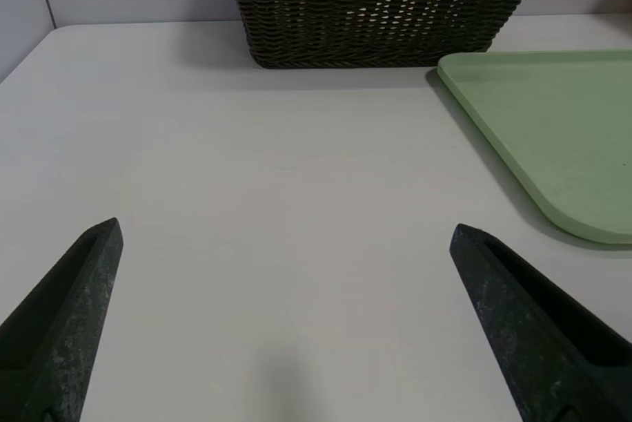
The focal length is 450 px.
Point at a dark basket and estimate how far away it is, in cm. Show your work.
Location: (309, 30)
Edge pixels: (245, 31), (497, 31)
Size in the image = 497 − 245 = 252 px
True size ≈ 24.1 cm
Depth = focal length × true size ÷ size in the image = 450 × 24.1 ÷ 252 = 43.0 cm
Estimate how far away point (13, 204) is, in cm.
29.5
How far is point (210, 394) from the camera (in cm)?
19.1
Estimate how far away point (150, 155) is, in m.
0.335
